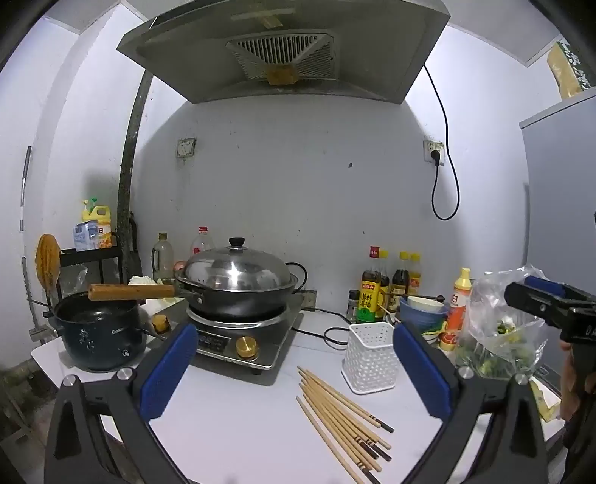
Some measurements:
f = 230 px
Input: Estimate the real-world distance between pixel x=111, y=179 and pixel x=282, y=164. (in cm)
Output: about 89.2 centimeters
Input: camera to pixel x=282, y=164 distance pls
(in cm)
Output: about 83.0 centimeters
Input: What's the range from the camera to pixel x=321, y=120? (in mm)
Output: about 797 millimeters
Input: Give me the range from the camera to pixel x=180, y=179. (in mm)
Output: about 894 millimeters
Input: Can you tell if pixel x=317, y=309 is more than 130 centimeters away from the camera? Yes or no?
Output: no
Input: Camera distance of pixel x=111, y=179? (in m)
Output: about 0.871 meters
